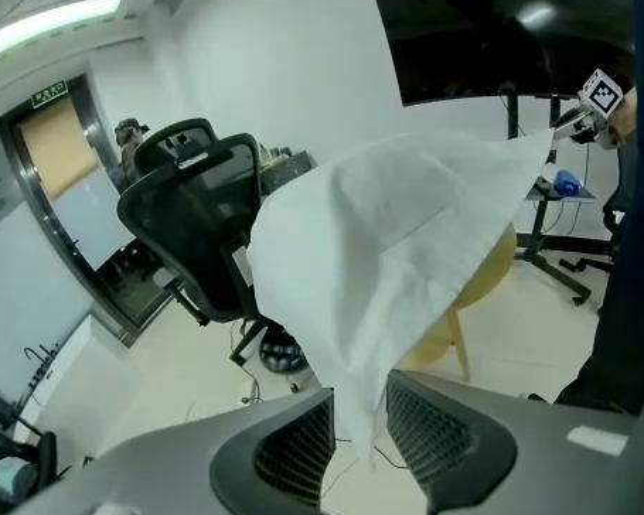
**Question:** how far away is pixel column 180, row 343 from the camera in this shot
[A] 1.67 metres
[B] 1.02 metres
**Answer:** A

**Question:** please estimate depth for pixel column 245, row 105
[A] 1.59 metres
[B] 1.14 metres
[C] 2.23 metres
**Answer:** A

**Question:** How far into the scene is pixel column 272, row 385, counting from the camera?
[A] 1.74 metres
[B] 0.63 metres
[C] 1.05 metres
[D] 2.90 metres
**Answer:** C

